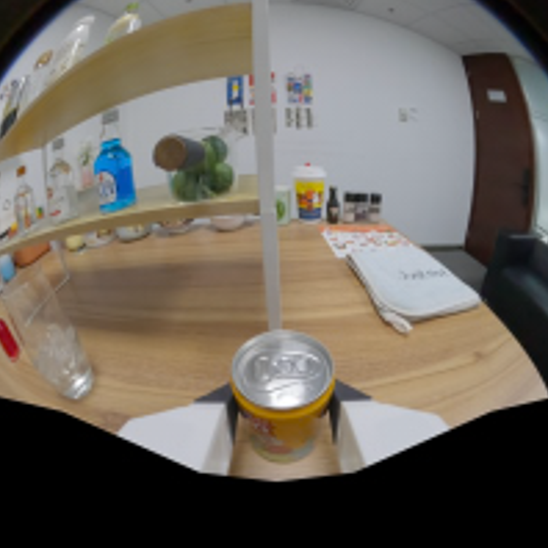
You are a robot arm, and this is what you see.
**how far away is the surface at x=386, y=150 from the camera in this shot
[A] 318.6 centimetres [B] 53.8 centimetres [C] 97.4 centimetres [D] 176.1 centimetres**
D

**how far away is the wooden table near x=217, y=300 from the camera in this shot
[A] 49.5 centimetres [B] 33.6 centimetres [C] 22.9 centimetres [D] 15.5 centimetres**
B

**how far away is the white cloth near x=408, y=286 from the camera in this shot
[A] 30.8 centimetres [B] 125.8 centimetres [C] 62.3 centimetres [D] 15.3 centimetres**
A

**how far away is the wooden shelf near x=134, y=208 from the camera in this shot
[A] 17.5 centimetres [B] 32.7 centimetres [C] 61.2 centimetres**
A

